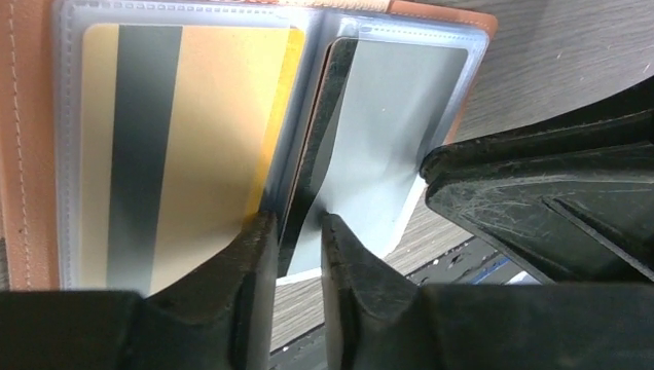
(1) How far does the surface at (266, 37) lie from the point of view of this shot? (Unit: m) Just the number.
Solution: 0.110
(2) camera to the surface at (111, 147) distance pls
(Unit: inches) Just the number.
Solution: 3.9
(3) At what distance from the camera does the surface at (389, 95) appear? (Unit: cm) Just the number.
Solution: 15.2
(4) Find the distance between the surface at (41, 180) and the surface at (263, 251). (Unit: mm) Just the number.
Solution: 52
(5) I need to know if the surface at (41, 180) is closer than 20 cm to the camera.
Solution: Yes
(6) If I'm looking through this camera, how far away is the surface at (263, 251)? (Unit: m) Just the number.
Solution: 0.110
